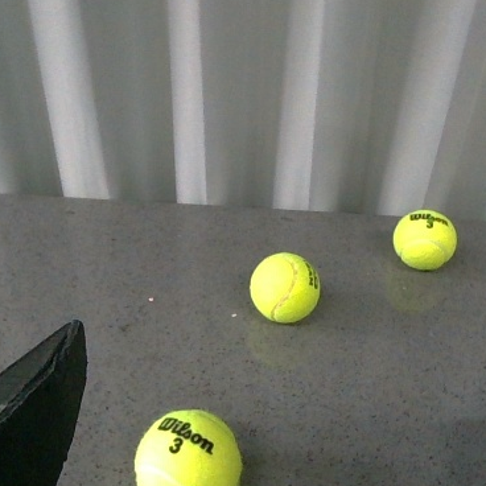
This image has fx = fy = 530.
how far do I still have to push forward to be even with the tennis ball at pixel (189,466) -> 125 mm.
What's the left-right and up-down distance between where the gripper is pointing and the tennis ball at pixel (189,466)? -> Left: 44 mm and down: 209 mm.
